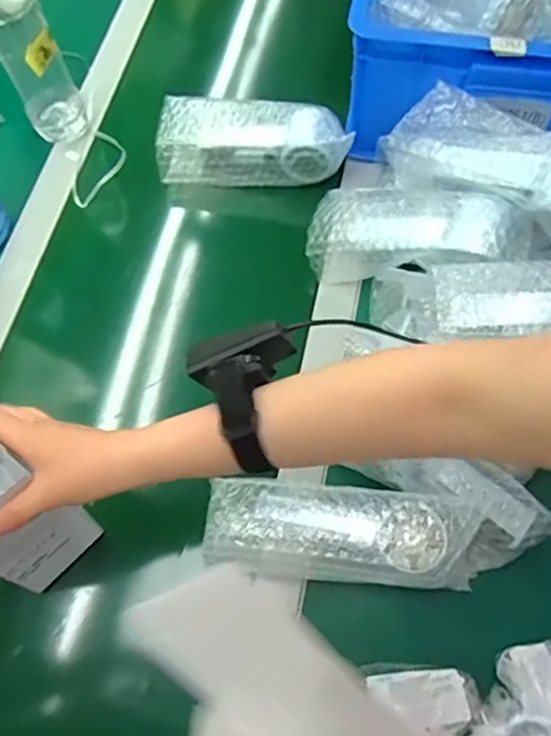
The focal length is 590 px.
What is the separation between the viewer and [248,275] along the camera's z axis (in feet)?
3.92

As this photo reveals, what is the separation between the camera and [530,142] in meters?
0.48

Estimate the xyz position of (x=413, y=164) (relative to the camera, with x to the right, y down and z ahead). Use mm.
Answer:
(132, -195, 562)

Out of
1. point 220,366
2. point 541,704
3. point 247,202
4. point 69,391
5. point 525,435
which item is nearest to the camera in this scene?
point 525,435

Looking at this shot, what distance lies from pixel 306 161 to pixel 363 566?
0.42m

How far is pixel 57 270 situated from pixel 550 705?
2.346 ft

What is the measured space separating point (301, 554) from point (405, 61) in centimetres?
44.9

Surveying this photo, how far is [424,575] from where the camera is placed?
43.9 centimetres

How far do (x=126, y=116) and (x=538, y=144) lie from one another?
1.02 metres

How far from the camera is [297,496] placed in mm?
463

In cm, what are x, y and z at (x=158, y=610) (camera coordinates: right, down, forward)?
(-4.8, 10.0, 24.1)

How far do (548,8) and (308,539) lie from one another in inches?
22.30

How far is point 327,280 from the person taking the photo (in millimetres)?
605

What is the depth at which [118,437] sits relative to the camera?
38.6 cm

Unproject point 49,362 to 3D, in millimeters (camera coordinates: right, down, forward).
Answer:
(-323, -8, 838)

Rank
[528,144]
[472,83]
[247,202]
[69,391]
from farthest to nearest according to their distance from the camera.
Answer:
[69,391]
[247,202]
[472,83]
[528,144]

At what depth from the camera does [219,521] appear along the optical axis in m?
0.46

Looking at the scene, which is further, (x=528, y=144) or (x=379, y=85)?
(x=379, y=85)

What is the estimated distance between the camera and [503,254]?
1.636 feet

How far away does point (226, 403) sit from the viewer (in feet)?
1.17

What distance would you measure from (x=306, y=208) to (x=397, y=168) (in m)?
0.13

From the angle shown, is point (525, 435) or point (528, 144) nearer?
point (525, 435)

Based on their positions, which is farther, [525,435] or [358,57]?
[358,57]
